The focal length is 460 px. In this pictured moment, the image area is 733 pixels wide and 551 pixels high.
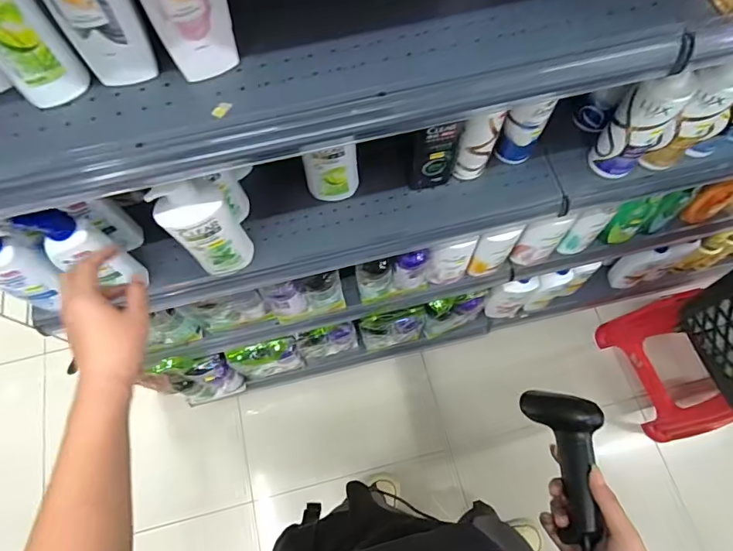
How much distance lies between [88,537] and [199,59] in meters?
0.428

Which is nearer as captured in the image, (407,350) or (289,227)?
(289,227)

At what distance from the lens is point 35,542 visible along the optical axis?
0.353m

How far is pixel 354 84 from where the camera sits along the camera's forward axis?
1.604 ft

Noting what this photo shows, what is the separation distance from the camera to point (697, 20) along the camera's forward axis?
1.554 feet

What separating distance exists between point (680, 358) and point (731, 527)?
48.3 cm

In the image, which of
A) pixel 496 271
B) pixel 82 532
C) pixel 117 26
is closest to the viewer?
pixel 82 532

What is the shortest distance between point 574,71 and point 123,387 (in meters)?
0.570

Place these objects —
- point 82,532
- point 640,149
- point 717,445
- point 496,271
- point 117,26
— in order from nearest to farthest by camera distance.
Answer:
point 82,532 → point 117,26 → point 640,149 → point 496,271 → point 717,445

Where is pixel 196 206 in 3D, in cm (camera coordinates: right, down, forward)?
(-21.3, -8.7, 58.0)

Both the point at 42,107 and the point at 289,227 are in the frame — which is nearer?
the point at 42,107

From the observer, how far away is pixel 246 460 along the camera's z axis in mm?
1406

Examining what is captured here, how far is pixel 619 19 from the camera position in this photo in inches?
19.41

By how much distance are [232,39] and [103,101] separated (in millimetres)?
145

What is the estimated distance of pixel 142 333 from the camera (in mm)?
464

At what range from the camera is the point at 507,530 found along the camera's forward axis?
88.9 centimetres

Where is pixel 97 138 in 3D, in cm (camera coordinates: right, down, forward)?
(-26.4, -13.4, 45.4)

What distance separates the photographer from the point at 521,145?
75.4 cm

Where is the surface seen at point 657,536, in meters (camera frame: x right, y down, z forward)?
(0.863, 0.774, 1.376)

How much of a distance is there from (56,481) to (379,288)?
71.9 cm

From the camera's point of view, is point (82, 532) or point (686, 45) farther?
point (686, 45)

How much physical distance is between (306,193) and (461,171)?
0.878 feet

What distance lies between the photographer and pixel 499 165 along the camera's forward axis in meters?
0.795
